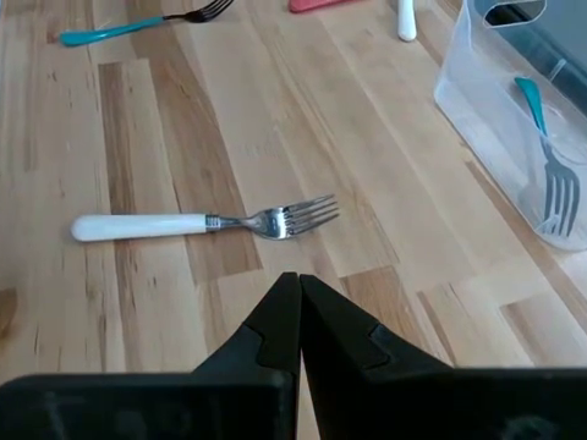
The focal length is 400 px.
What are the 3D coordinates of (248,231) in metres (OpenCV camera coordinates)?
(-0.030, 0.008, 0.263)

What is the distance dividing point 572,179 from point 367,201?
128mm

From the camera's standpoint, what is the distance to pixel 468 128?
1.085 feet

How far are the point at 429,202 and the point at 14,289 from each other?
280 millimetres

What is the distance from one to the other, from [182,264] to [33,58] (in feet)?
0.83

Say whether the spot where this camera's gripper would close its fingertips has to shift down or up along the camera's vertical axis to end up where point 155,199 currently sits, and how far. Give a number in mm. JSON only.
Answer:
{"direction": "up", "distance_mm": 32}

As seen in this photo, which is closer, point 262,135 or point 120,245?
point 120,245

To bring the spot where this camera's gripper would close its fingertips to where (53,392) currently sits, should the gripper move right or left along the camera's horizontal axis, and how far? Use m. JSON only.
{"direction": "left", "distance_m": 0.024}

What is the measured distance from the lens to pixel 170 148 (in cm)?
29.5

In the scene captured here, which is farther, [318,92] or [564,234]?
[318,92]

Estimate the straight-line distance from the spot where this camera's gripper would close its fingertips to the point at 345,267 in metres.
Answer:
0.15

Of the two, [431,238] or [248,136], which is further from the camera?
[248,136]

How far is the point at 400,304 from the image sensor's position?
9.74 inches

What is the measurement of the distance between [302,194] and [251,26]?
21.5 cm

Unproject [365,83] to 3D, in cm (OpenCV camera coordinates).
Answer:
(6.4, -12.3, 36.3)

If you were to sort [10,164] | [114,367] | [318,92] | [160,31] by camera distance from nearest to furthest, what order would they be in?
[114,367]
[10,164]
[318,92]
[160,31]

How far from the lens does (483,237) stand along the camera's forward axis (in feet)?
0.93

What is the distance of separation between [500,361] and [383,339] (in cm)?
20.5

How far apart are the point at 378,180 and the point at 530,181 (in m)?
0.10

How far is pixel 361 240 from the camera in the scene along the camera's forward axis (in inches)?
10.63

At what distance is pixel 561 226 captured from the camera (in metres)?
0.28

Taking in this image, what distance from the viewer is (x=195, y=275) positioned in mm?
241

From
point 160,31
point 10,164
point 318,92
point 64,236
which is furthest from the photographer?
point 160,31

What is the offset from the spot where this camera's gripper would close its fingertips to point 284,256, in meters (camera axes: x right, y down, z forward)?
(-0.009, 0.005, 0.147)

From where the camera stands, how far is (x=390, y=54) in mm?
394

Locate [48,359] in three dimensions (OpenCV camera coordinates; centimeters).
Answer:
(-13.2, 7.6, 20.3)

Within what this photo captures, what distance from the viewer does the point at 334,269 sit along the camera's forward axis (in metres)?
0.26
